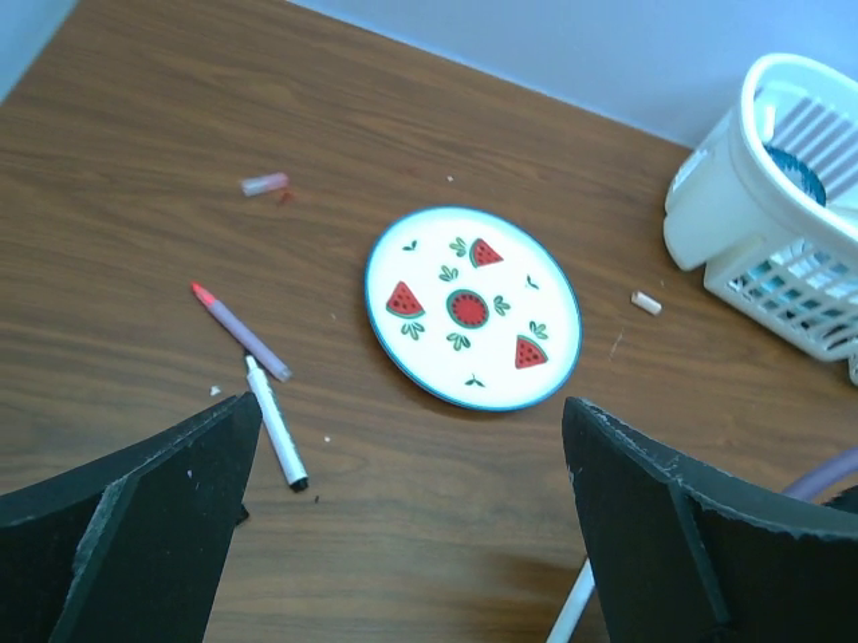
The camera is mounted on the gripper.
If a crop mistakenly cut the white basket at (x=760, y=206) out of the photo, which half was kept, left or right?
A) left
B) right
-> A)
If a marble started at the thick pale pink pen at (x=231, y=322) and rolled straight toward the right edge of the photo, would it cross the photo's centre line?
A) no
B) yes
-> B)
